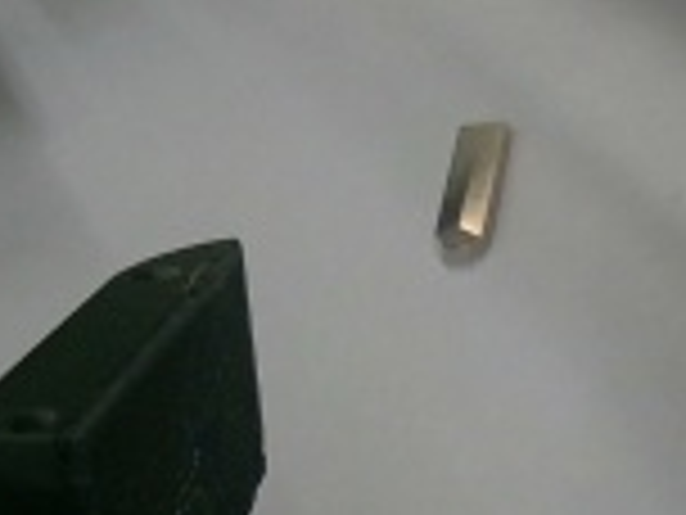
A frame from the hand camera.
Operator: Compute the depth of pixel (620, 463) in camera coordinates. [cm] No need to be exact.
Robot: 18 cm
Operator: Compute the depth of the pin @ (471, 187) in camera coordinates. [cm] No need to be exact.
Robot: 23 cm
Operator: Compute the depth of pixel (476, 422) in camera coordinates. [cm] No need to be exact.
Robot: 20 cm
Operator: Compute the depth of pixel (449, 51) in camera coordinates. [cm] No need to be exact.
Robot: 27 cm
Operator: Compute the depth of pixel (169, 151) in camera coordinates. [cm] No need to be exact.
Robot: 29 cm
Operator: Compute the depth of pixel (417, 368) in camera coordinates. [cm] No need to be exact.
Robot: 22 cm
